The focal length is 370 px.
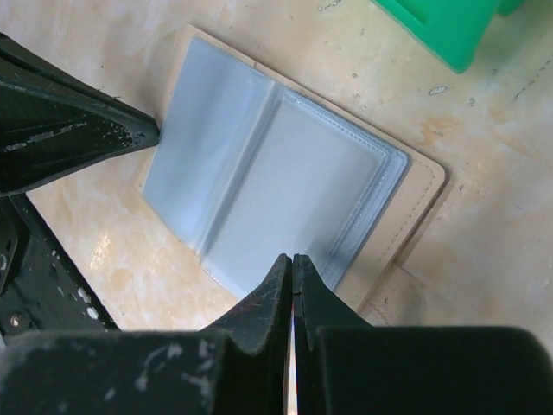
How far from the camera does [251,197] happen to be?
0.182 meters

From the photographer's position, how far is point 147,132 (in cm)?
20.8

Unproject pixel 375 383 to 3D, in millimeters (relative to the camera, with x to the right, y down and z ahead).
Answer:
(8, 15, 30)

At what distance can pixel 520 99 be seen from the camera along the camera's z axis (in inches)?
4.67

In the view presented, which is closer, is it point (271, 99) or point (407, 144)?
point (407, 144)

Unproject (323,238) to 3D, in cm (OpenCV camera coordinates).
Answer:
(2.0, 1.3, 15.9)

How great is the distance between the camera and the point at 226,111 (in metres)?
0.190

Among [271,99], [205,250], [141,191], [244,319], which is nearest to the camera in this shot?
[244,319]

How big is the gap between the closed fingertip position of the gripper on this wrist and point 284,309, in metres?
0.060

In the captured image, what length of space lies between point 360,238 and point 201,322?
0.109 metres

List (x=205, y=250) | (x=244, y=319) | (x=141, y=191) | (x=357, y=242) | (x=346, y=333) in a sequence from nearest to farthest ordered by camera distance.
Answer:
(x=346, y=333) < (x=244, y=319) < (x=357, y=242) < (x=205, y=250) < (x=141, y=191)

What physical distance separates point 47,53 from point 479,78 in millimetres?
309

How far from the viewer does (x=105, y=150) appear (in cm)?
20.8

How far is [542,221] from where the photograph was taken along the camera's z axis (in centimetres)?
11.6

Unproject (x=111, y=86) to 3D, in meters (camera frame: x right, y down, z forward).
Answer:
(-0.107, -0.079, 0.251)

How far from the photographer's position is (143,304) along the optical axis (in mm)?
239

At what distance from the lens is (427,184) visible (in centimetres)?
13.6

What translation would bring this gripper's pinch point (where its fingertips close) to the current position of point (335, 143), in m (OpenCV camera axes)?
(0.017, -0.048, 0.007)

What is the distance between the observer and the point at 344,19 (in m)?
0.155

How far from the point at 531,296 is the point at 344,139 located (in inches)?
3.50

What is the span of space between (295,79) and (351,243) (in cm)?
7.8

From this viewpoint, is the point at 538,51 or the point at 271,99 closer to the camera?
the point at 538,51

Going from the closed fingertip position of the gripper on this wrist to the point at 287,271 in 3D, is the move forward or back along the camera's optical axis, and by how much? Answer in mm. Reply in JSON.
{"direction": "back", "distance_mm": 26}

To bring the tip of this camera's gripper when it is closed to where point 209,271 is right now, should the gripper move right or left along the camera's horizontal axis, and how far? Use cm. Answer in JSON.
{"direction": "left", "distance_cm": 4.3}

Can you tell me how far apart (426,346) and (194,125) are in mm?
189
